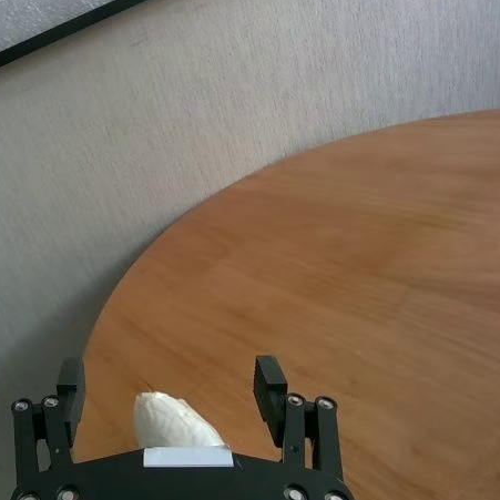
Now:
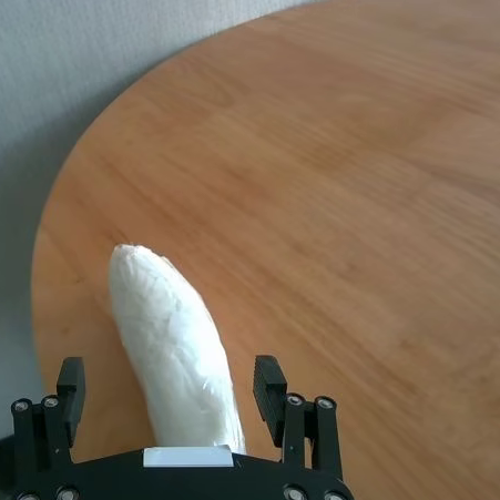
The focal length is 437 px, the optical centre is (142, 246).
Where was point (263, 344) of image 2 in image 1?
hidden
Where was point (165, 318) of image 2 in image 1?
hidden
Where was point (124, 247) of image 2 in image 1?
[144, 395]
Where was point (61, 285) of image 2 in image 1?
[98, 439]
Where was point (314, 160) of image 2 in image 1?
[304, 290]
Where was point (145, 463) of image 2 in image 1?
on the gripper
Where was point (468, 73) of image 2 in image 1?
[421, 195]
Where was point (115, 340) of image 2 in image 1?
hidden
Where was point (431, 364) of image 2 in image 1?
[445, 466]
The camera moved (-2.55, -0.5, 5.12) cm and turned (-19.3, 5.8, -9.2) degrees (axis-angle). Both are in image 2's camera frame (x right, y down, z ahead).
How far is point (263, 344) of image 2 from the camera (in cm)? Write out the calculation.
In image 1: hidden, so can't triangulate
Depth ~ 23.7 cm
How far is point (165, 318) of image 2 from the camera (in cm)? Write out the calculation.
In image 1: hidden, so can't triangulate
Depth ~ 20.6 cm
